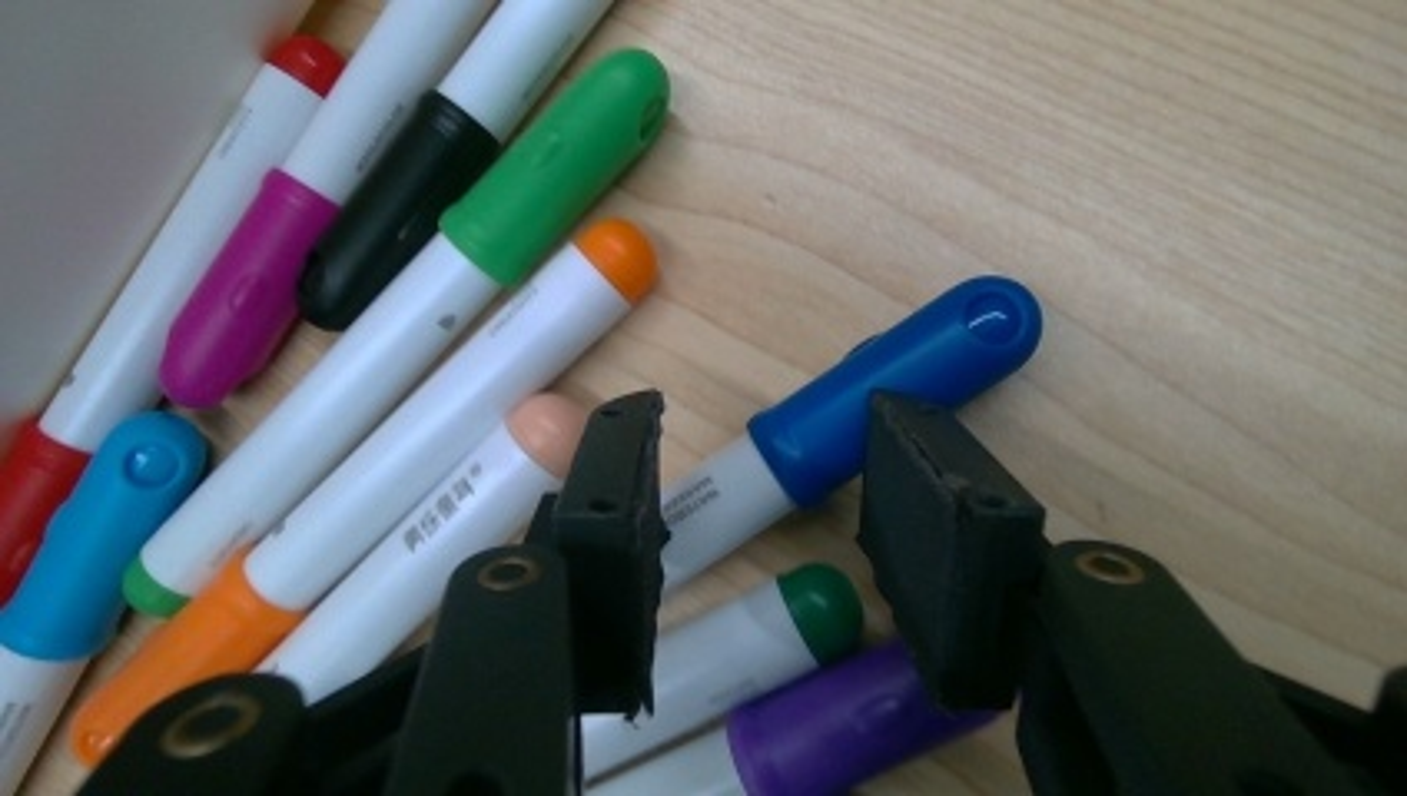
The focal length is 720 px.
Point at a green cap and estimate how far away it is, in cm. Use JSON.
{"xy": [592, 131], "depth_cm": 12.2}
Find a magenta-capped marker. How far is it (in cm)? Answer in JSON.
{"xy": [230, 323], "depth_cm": 13.0}
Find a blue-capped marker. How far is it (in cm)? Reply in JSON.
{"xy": [963, 339], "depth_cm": 10.7}
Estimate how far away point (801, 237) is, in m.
0.128
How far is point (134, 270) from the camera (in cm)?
13.7
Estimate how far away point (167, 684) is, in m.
0.122
